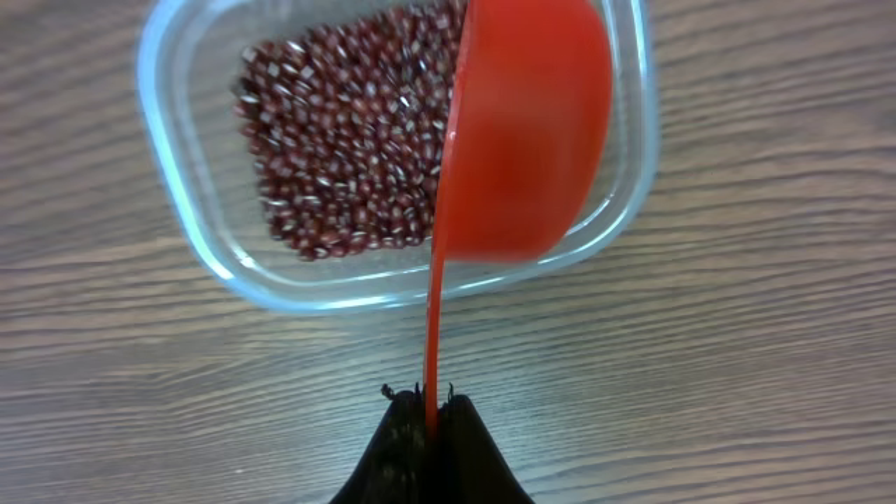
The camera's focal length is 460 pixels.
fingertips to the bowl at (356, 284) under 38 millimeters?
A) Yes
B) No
B) No
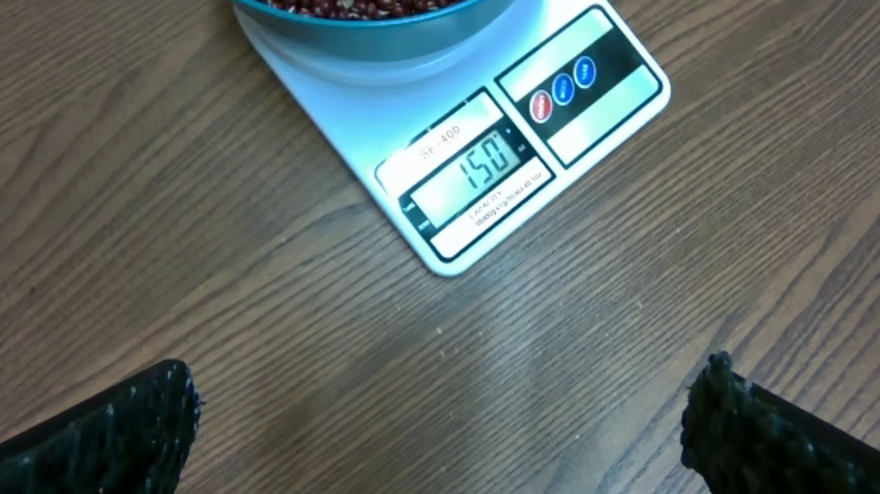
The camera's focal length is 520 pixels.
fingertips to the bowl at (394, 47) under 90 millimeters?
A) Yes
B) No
B) No
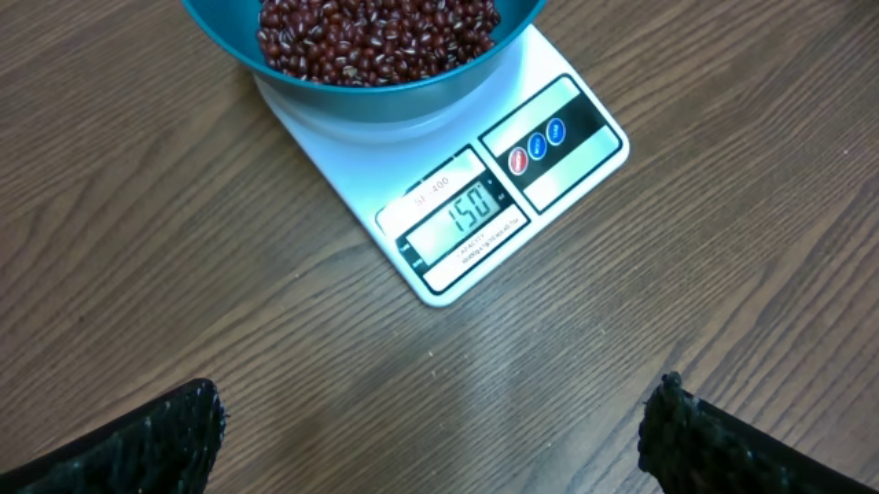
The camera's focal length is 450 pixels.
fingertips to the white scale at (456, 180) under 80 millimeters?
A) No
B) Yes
A) No
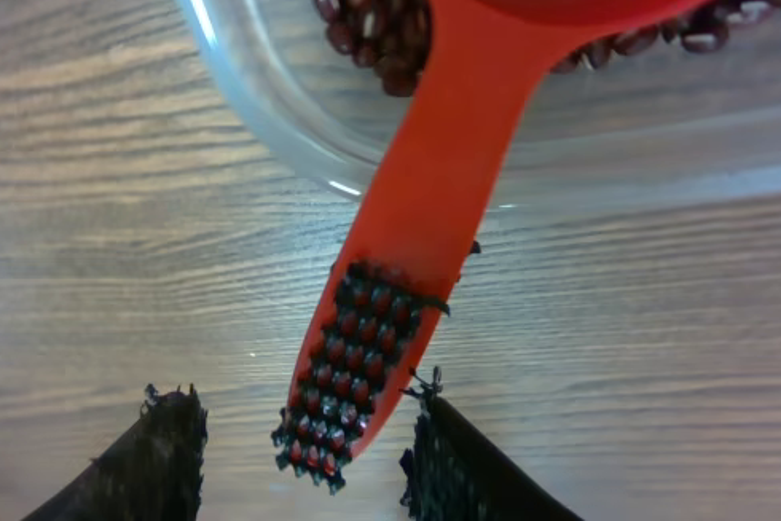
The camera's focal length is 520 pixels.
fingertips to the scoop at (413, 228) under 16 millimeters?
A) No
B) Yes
A) No
